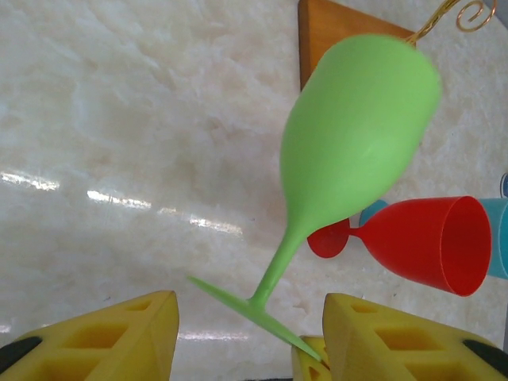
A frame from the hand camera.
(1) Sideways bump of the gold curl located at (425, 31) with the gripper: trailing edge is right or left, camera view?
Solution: left
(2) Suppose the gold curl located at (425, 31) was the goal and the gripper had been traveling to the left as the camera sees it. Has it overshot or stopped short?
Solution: overshot
